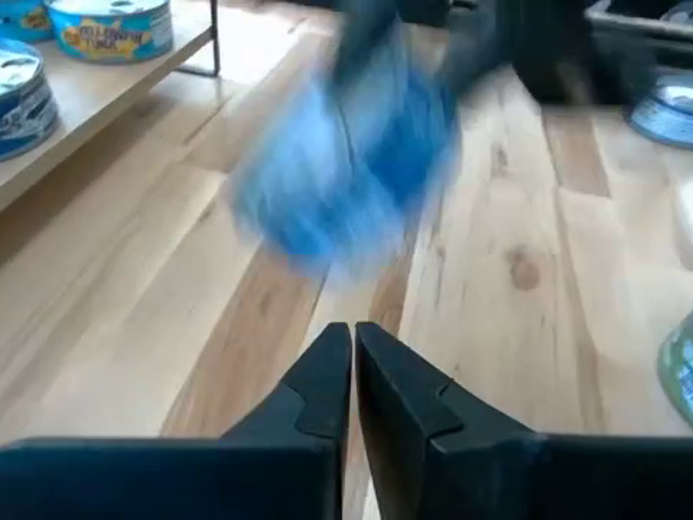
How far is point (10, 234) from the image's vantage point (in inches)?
9.99

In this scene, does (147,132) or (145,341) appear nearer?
(145,341)

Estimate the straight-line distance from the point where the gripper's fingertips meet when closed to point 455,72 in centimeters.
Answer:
11.9

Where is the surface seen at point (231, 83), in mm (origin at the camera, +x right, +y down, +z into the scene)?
(-104, -160, 418)

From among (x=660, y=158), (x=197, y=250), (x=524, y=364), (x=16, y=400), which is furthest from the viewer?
(x=660, y=158)

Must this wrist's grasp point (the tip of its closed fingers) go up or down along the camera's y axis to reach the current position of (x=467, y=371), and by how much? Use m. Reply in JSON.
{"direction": "down", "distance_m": 0.033}

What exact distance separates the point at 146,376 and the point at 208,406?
33 millimetres

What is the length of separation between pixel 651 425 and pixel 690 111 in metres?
0.308

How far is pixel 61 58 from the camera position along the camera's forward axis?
0.319 m

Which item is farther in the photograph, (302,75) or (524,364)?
(302,75)

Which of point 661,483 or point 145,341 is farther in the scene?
point 145,341

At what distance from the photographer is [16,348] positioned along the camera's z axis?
204 mm

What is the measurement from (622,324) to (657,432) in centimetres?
6.3

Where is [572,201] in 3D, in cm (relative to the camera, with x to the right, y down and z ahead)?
(15.8, -4.1, 34.1)

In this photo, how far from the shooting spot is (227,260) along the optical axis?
0.854 ft

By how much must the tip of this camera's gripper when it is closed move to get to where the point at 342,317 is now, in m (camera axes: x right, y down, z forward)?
(-0.005, 0.009, 0.132)

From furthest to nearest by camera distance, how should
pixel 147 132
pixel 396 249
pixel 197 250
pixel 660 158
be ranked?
pixel 660 158, pixel 147 132, pixel 396 249, pixel 197 250

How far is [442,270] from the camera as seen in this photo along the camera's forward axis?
0.275 metres

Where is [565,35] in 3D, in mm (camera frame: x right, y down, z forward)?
(80, -83, 178)

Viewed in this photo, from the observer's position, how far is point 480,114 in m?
0.424

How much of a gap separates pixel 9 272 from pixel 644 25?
2.362 ft

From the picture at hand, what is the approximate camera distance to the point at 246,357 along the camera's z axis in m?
0.217

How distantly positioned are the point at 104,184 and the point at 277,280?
0.465 ft

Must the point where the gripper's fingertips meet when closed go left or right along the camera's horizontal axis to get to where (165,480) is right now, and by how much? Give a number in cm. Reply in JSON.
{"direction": "left", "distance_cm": 1.6}

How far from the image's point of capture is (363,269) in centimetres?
26.8

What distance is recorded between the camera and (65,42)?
1.025 feet

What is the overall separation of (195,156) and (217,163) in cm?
1.8
